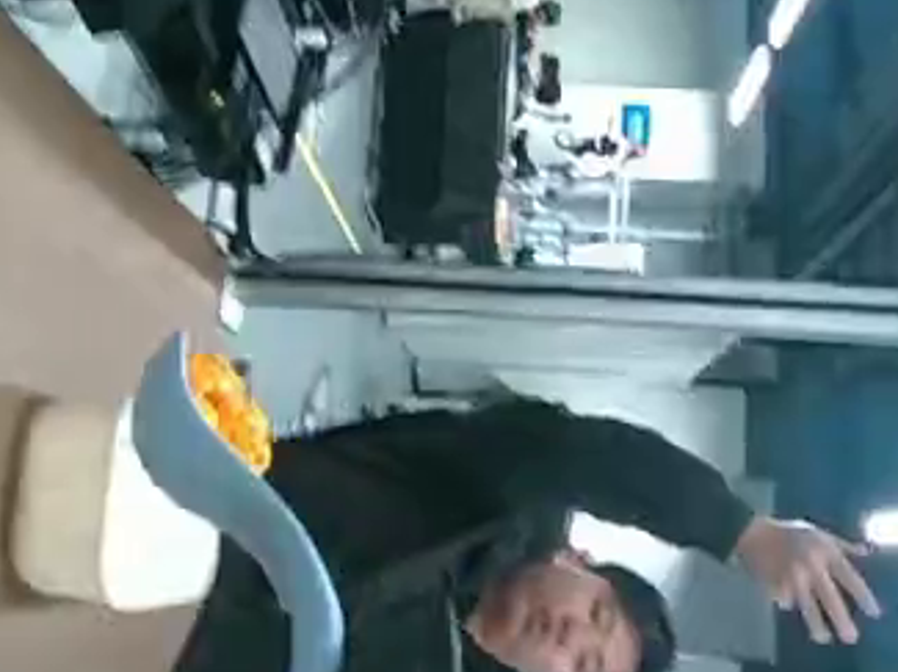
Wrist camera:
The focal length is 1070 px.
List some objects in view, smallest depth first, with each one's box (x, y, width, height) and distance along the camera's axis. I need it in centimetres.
1. white container: [11, 404, 210, 207], 56.3 cm
2. ceiling light: [727, 44, 47, 83], 705.3 cm

